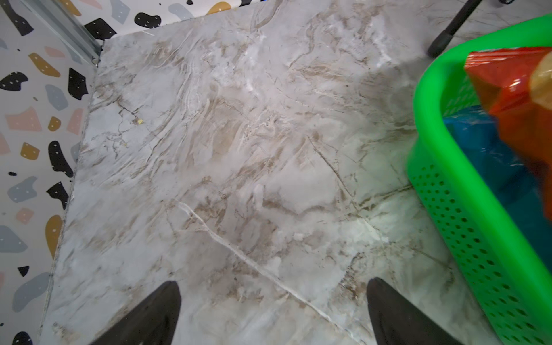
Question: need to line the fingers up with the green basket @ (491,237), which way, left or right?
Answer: It's right for the green basket @ (491,237).

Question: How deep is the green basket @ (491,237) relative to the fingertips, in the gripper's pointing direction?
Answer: Still 21 mm.

